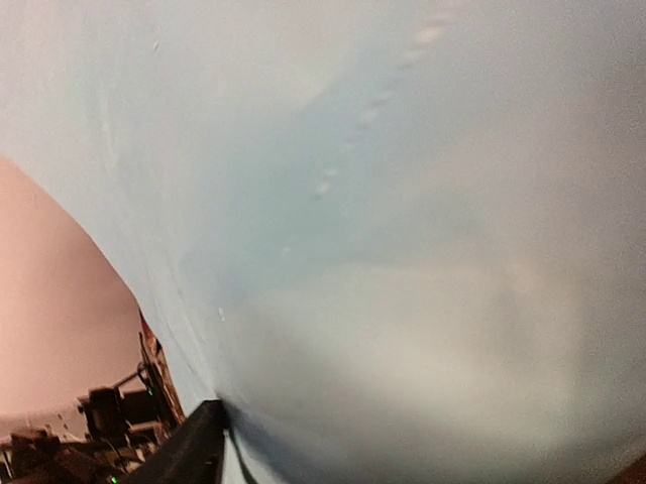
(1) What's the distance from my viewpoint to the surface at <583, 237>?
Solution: Around 1.7 inches
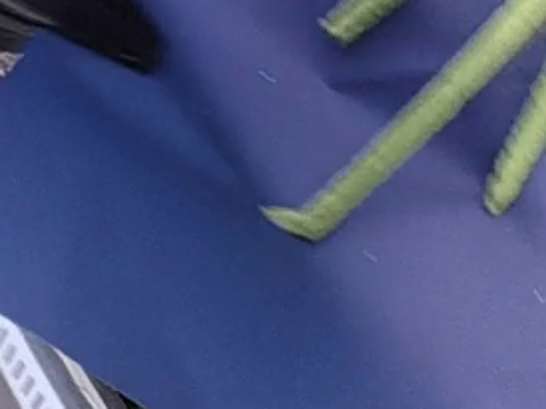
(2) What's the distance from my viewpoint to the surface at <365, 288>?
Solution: Around 8.7 inches
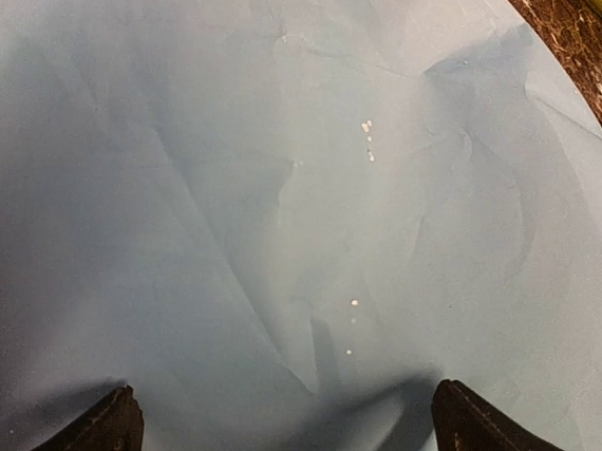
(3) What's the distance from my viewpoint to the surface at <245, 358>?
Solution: Around 3.8 inches
